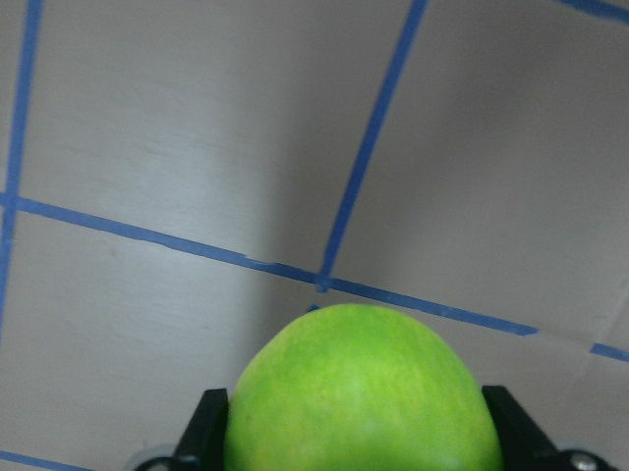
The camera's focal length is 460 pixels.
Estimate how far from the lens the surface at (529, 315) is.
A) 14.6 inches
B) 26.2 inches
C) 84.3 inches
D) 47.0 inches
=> A
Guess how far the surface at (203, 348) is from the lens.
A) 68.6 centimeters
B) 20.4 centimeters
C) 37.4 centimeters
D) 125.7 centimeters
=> C
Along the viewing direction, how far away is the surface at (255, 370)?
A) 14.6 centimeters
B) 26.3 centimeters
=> A
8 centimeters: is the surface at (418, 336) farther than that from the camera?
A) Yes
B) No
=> A
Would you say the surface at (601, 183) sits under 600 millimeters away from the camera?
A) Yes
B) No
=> A
